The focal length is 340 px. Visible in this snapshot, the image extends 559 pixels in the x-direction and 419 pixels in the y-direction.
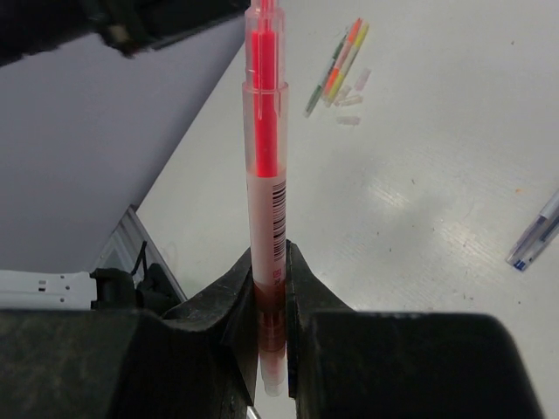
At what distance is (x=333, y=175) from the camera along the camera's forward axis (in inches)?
19.23

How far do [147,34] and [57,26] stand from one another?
0.056 m

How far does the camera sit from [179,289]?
60.8cm

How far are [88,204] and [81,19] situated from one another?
0.602 meters

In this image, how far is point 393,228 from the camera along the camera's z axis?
0.415 meters

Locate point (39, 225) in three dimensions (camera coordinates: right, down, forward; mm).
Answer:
(-501, 36, 689)

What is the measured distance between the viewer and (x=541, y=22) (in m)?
0.384

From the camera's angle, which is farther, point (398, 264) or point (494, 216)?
point (398, 264)

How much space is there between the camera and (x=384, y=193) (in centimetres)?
43.4

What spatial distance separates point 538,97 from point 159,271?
2.058 feet

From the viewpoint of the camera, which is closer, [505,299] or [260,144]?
[260,144]

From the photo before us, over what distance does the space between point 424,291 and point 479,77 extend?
0.862ft

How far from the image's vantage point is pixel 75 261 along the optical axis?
77.8 centimetres

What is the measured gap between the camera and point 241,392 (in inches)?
2.64

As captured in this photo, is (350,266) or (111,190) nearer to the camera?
(350,266)

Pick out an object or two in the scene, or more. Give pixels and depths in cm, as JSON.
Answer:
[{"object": "red pen", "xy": [265, 148], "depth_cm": 8.5}]

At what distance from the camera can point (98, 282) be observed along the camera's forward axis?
48.9 cm

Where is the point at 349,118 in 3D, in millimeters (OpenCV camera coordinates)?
(93, -131, 501)
